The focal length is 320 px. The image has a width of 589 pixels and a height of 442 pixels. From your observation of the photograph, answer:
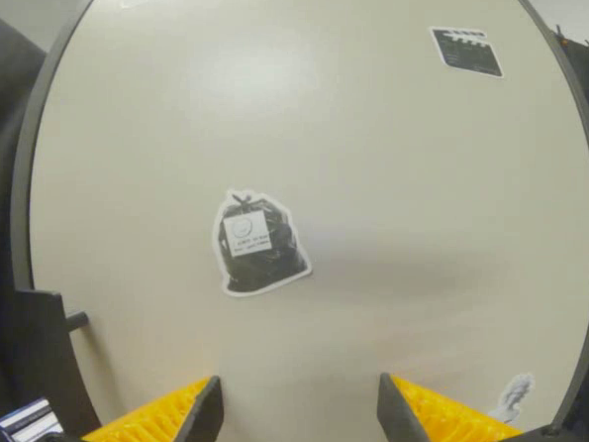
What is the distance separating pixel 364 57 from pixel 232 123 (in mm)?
77

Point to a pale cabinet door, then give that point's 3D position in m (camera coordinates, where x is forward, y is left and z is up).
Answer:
[356, 180], at (0.139, -0.027, 0.020)

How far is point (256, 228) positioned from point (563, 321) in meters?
0.180

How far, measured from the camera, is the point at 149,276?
13.9cm

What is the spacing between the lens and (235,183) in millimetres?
141

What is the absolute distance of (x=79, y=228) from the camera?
143 millimetres

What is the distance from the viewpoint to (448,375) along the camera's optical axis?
0.427ft

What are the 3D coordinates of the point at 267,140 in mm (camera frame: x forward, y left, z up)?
(142, 12, 42)

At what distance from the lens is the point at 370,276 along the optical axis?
0.445 ft

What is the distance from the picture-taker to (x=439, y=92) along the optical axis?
0.142 meters

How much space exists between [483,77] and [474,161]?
6.2 cm

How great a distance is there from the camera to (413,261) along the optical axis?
136mm

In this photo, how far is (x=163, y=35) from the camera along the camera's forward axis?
0.491ft

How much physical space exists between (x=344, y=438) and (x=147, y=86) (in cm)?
23.5

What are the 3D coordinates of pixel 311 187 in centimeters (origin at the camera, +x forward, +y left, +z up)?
(14.0, -0.7, 1.7)
